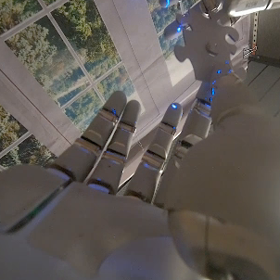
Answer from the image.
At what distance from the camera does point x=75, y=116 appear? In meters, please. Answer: approximately 0.67 m
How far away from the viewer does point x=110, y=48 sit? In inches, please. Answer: approximately 25 in
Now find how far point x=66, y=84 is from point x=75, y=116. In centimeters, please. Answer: approximately 9 cm
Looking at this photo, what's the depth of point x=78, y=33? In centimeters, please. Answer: approximately 58 cm
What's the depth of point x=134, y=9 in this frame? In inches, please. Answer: approximately 25 in
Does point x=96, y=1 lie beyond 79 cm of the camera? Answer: no
